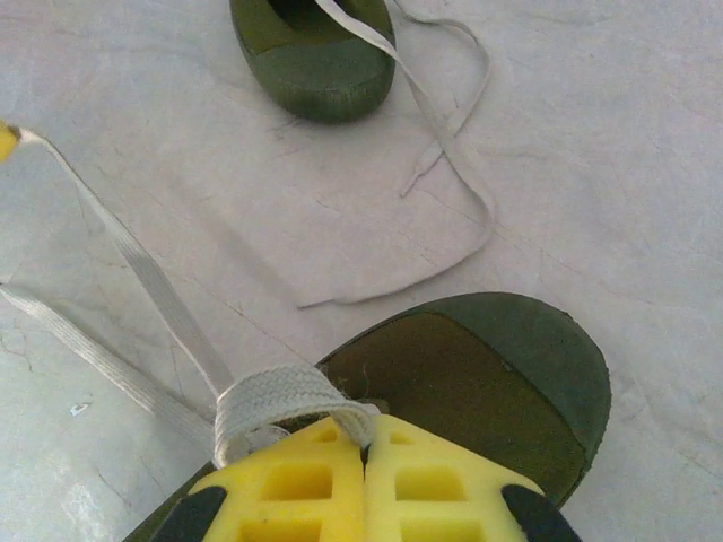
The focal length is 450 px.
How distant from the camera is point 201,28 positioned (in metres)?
0.35

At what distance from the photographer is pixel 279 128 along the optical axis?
0.967ft

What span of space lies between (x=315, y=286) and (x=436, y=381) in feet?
0.30

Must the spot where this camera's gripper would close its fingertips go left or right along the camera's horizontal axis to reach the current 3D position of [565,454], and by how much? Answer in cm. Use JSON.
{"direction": "right", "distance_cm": 7.6}

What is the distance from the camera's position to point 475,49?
315 millimetres

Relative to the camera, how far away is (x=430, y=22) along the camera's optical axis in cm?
32.7

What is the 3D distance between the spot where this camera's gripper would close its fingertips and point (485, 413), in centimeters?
9.1

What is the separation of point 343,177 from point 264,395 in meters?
0.22

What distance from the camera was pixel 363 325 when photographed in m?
0.23

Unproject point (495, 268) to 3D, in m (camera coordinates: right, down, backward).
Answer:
(0.075, -0.002, -0.240)

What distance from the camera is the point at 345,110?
27.0cm

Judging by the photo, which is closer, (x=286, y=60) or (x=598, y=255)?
(x=598, y=255)

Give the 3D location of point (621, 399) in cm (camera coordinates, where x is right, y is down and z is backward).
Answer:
(12.4, 5.9, -20.6)

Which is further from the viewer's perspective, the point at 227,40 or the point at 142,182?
the point at 227,40

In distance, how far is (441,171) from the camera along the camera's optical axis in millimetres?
270

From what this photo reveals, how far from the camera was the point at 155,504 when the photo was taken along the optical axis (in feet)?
0.66

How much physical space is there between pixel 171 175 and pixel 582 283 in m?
0.25

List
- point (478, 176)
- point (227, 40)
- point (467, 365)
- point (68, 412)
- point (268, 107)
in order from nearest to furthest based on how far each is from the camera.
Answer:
point (467, 365), point (68, 412), point (478, 176), point (268, 107), point (227, 40)

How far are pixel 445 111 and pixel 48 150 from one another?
26.9 cm

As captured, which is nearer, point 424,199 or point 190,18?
point 424,199

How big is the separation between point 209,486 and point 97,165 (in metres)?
0.29

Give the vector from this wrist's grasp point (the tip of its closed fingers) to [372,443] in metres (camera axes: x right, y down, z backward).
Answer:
(0.001, -0.005, 0.015)

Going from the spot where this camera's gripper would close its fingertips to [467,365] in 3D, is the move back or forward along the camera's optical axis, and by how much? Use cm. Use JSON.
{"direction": "forward", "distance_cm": 8.9}

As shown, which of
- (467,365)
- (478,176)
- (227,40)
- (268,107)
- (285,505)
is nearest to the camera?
(285,505)

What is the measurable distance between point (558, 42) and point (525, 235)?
164mm

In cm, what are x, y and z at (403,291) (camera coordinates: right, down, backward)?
(2.5, 1.0, -23.7)

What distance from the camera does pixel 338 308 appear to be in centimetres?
23.6
